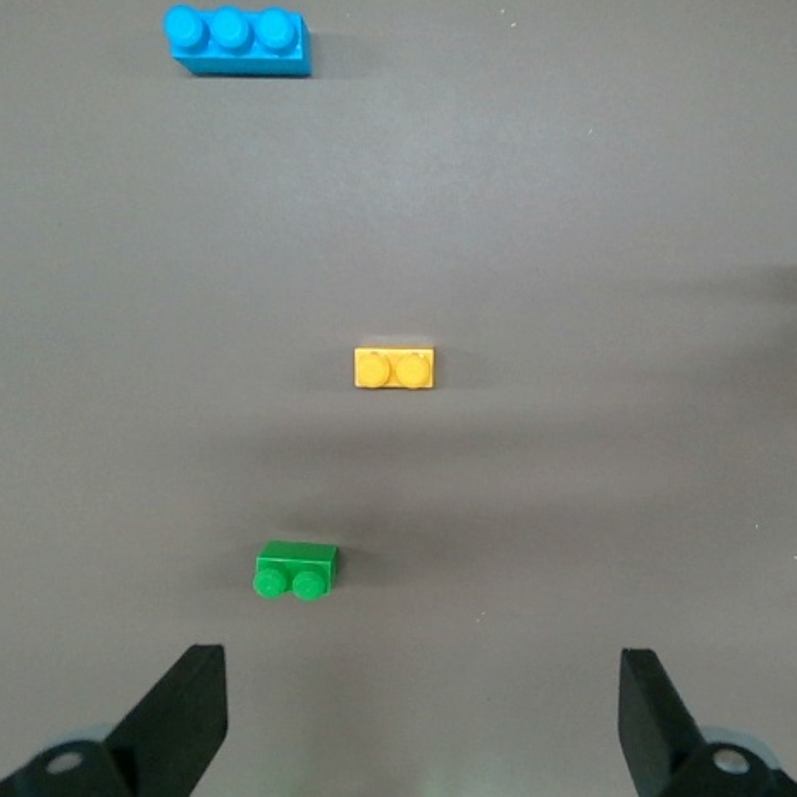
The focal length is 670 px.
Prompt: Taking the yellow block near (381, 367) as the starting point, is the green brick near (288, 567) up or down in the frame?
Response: down

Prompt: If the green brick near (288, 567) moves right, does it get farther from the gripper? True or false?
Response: False

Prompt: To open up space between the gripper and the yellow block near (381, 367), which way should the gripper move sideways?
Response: right

